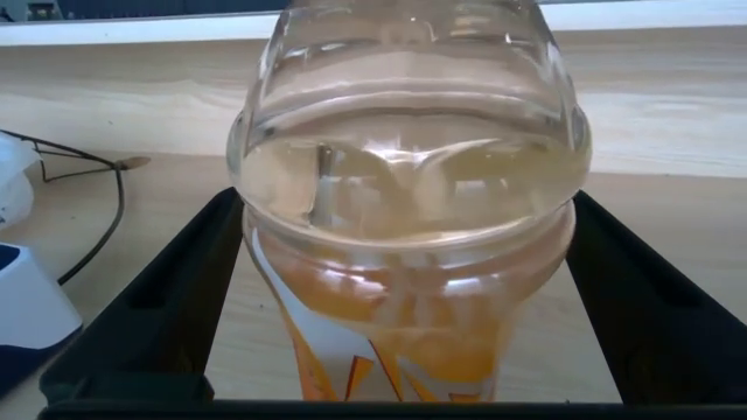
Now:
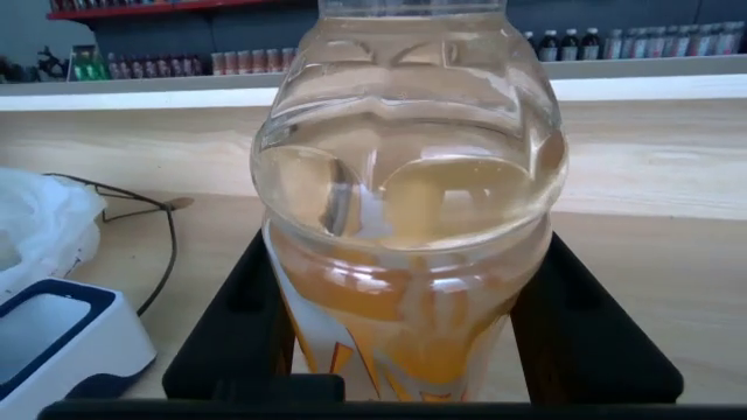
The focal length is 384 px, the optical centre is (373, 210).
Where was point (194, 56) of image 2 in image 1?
hidden
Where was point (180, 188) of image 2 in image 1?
[136, 147]
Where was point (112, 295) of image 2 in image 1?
[19, 250]
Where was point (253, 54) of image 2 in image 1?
hidden
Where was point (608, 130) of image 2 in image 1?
[604, 77]
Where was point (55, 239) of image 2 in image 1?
out of view
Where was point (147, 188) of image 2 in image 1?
[98, 147]
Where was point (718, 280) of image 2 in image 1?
[717, 237]
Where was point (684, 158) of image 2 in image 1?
[683, 109]
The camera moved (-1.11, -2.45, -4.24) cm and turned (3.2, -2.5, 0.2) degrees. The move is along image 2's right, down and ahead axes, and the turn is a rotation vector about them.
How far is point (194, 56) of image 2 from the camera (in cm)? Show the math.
Same point in image 1: hidden, so can't triangulate
Estimated depth ≈ 199.2 cm
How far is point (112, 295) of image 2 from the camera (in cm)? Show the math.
Same point in image 1: (19, 250)
Lens distortion: small
Corrected for the turn = (19, 250) rotated by (-3.2, 2.5, -0.2) degrees = (47, 271)
Shift in x = 47 - 112 = -65 px
Pixels from centre = 47 - 373 = -326 px
Depth = (focal length × move right - pixels from centre × move ahead) / shift = (384 × (-1.11) - (-326) × (-4.24)) / (-65) = (-426.24 - 1382.24) / (-65) = -1808.48 / (-65) = 27.8 cm
